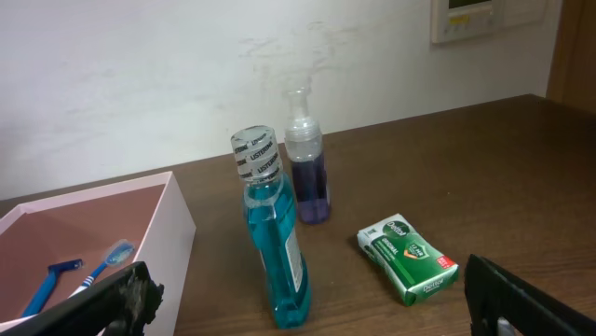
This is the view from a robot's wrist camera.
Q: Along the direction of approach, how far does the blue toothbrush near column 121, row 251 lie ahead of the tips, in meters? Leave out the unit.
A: 0.238
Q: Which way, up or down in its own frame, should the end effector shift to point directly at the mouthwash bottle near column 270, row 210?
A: down
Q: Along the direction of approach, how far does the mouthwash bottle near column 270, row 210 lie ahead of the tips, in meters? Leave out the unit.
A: 0.108
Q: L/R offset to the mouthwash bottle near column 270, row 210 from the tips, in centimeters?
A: 1.8 left
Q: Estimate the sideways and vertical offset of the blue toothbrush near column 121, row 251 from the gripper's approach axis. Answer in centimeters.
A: 22.9 left; 19.3 down
